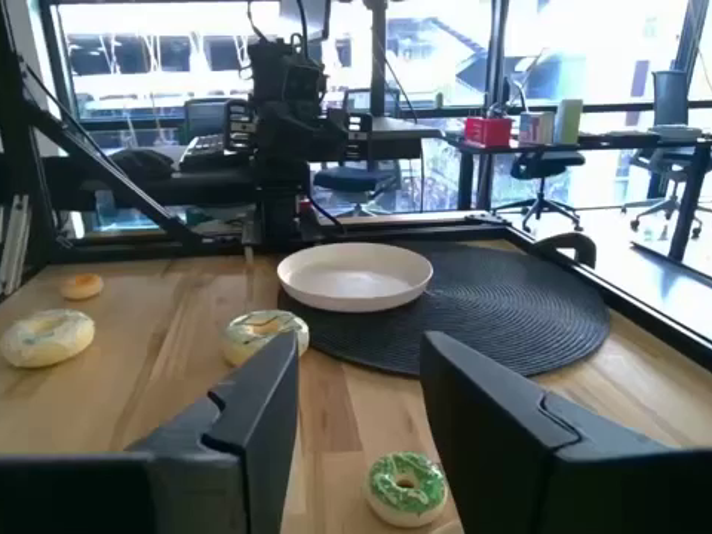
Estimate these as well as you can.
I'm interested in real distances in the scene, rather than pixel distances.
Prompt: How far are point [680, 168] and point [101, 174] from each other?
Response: 3720 mm

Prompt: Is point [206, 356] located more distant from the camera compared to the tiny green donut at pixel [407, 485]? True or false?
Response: True

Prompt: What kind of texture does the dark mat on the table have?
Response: It has a woven-looking texture of concentric rings.

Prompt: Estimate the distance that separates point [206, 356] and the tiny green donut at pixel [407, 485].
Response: 244 mm

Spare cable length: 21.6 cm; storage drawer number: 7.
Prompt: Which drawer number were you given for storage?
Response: The storage drawer number is 7.

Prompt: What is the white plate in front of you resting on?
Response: The white plate is resting on a round black placemat.

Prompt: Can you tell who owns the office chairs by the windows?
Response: No, I can't tell that.

